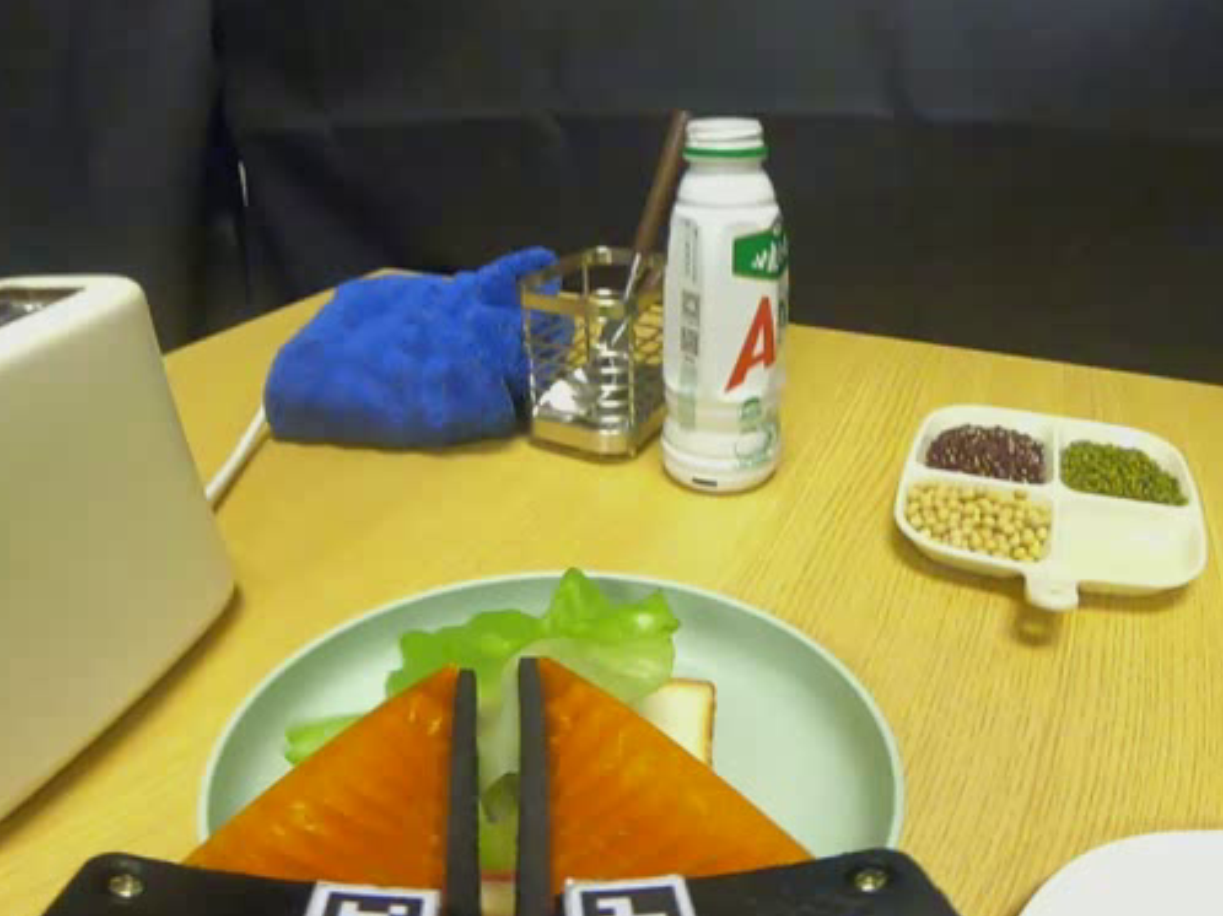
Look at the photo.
Operator: the bottle how wide
Use m. Tell me briefly.
Robot: 0.059 m wide.
Operator: Is there a pale green plate in view? (Y/N)
Robot: Y.
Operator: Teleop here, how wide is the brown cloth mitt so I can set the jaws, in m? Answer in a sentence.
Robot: I don't see any brown cloth mitt in this image.
